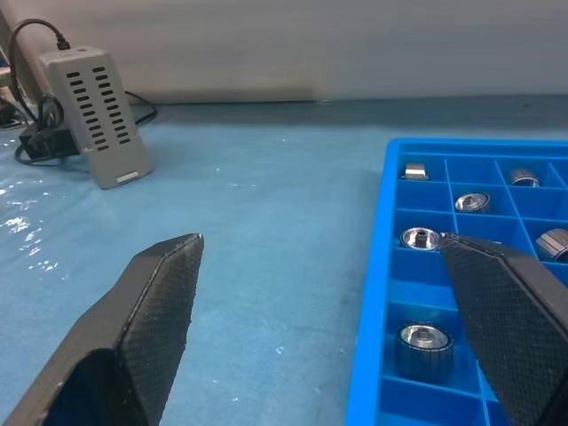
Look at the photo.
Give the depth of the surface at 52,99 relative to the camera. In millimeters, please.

Roughly 449 mm

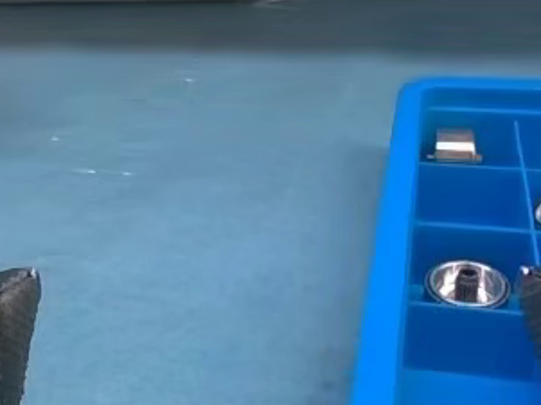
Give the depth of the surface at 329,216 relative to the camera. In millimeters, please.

Roughly 394 mm

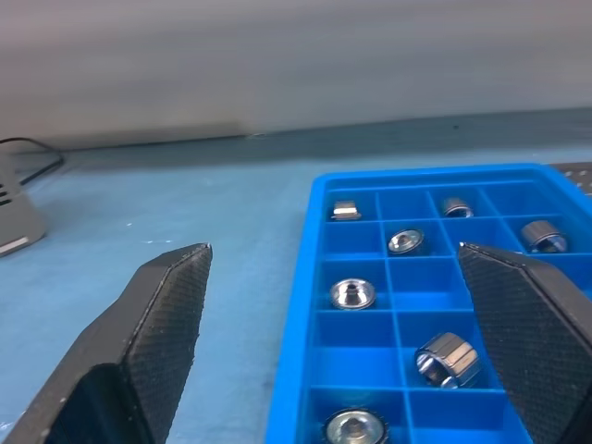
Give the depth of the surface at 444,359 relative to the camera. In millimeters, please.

Roughly 202 mm

